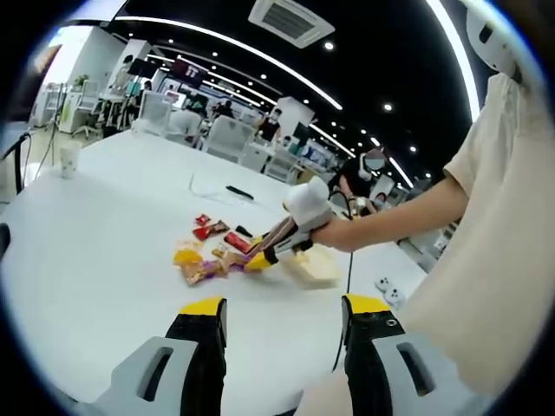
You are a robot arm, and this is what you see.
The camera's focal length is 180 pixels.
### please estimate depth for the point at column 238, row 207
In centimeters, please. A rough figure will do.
Approx. 61 cm

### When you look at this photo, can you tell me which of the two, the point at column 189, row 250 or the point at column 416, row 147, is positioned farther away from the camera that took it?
The point at column 416, row 147

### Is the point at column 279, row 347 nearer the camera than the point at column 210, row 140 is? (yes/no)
Yes

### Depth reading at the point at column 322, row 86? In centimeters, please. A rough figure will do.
Approx. 368 cm

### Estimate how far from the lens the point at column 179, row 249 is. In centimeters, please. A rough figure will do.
Approx. 31 cm

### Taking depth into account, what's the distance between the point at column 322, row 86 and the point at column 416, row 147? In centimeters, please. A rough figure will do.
Approx. 295 cm

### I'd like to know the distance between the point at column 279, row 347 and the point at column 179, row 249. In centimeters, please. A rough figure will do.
Approx. 25 cm

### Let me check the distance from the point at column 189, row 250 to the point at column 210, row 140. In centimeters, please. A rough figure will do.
Approx. 180 cm

